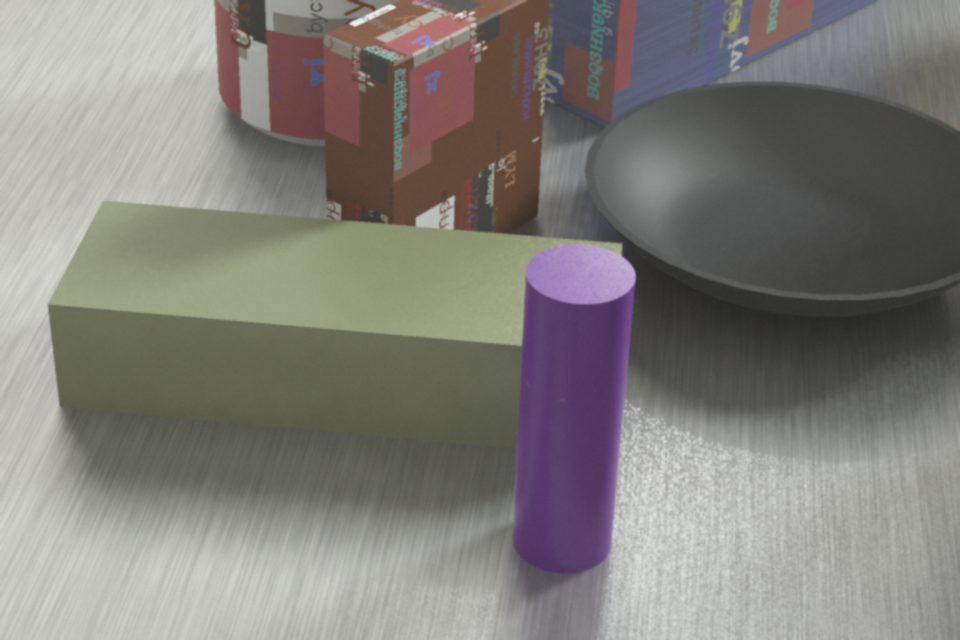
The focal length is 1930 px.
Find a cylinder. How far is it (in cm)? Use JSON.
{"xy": [571, 405], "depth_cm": 47.7}
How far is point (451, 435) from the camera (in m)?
0.551
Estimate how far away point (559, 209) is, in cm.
66.1
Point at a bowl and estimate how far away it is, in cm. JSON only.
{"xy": [785, 195], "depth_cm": 66.5}
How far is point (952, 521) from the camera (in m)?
0.530
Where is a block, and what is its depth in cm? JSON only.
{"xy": [296, 323], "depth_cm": 53.6}
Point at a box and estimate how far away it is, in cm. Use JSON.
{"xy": [437, 114], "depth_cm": 58.8}
